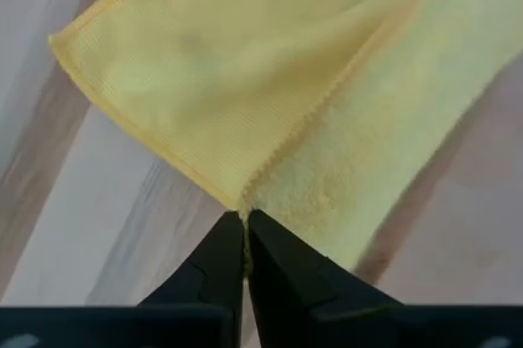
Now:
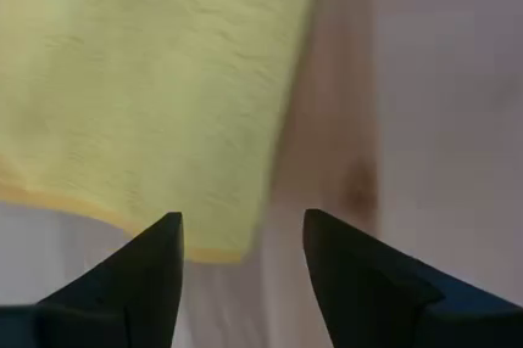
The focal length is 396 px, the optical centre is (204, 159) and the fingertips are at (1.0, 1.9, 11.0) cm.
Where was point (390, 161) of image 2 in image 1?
[406, 253]
